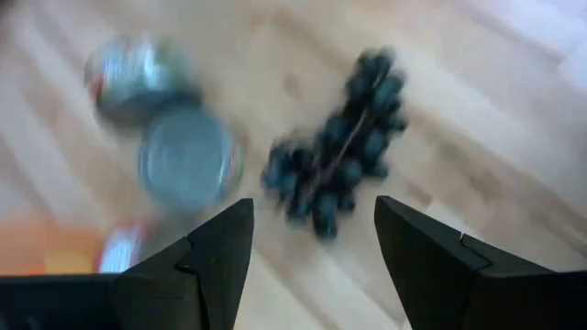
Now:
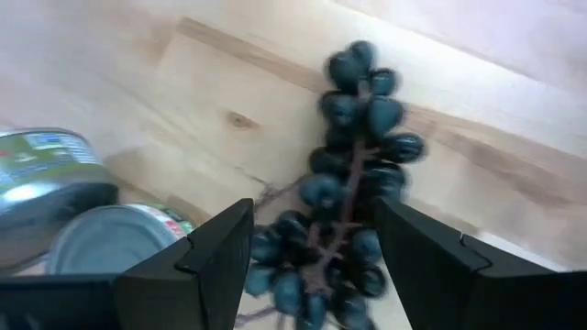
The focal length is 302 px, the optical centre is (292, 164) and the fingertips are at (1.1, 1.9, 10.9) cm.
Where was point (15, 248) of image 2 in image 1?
[126, 117]
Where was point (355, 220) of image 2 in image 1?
[348, 155]
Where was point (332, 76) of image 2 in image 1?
[360, 66]
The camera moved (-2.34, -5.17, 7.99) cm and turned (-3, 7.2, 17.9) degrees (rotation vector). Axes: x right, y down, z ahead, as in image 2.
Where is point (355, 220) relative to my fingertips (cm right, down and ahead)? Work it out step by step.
In image 1: (348, 155)
Lens distortion: small
Corrected for the turn = (348, 155) rotated by (3, -7.2, -17.9) degrees = (302, 129)
Parallax in y = 129 - 220 = -91 px
Pixels from centre = 129 - 164 = -35 px
Depth = (focal length * move down - pixels from centre * move ahead) / parallax = (302 * (-5.17) - (-35) * 7.99) / (-91) = (-1561.34 - (-279.65)) / (-91) = -1281.69 / (-91) = 14.1 cm
Right of the camera = (x - centre x) * depth / focal length = (355 - 292) * 14.1 / 302 = 2.9 cm
Down from the camera = (y - centre y) * depth / focal length = (220 - 164) * 14.1 / 302 = 2.6 cm
From the fingertips = (right, down, depth) - fingertips = (2.9, 2.6, 14.1) - (1.1, 1.9, 10.9) = (1.8, 0.7, 3.2) cm
Between the fingers? no
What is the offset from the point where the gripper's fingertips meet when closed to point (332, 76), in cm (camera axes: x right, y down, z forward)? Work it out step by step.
In image 1: (360, 66)
Lens distortion: small
Corrected for the turn = (360, 66) rotated by (3, -7.2, -17.9) degrees = (287, 39)
Parallax in x = 287 - 332 = -45 px
Pixels from centre = 287 - 292 = -5 px
Depth = (focal length * move right - pixels from centre * move ahead) / parallax = (302 * (-2.34) - (-5) * 7.99) / (-45) = (-706.68 - (-39.95)) / (-45) = -666.73 / (-45) = 14.8 cm
Right of the camera = (x - centre x) * depth / focal length = (332 - 292) * 14.8 / 302 = 2.0 cm
Down from the camera = (y - centre y) * depth / focal length = (76 - 164) * 14.8 / 302 = -4.3 cm
From the fingertips = (right, down, depth) - fingertips = (2.0, -4.3, 14.8) - (1.1, 1.9, 10.9) = (0.9, -6.2, 3.9) cm
Between the fingers? no
